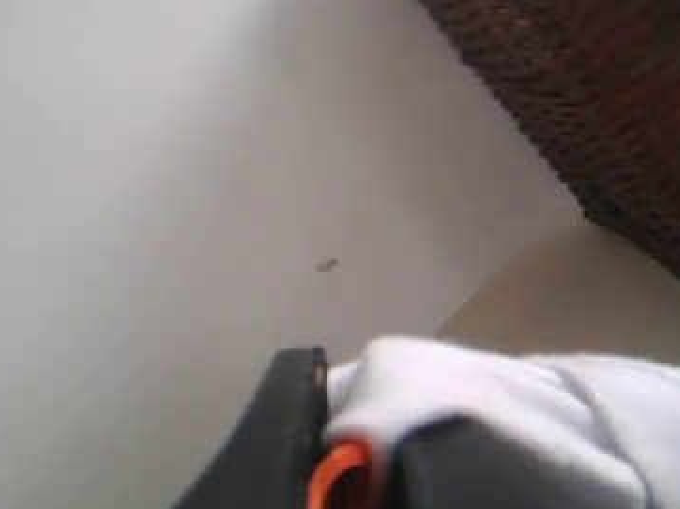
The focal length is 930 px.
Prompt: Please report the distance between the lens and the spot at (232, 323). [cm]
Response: 77.0 cm, roughly.

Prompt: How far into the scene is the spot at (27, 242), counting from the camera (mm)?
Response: Around 697 mm.

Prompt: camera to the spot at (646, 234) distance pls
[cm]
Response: Looks like 69.8 cm.

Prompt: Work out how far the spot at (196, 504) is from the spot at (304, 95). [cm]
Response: Approximately 67.5 cm.

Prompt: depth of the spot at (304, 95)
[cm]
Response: 74.3 cm, roughly.

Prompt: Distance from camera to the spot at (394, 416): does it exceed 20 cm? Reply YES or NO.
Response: NO

